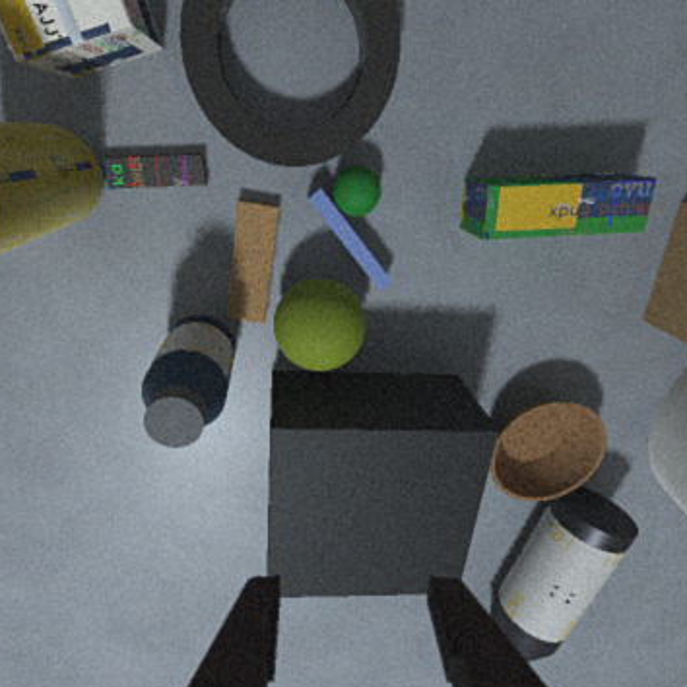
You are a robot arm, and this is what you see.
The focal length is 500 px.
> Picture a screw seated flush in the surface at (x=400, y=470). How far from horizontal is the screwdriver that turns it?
90 degrees.
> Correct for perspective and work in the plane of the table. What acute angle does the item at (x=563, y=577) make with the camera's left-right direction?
73 degrees.
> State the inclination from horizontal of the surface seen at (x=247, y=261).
0 degrees.
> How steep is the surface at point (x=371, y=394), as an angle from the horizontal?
90 degrees.
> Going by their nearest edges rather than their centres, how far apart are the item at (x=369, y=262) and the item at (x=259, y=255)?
0.7 inches.
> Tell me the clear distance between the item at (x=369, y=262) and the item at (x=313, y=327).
0.6 inches.
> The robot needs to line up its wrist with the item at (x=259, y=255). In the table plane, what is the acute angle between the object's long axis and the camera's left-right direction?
79 degrees.
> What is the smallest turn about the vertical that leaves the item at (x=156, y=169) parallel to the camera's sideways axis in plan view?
1 degree.
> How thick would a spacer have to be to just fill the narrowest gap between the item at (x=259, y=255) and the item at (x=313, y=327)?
0.4 inches.
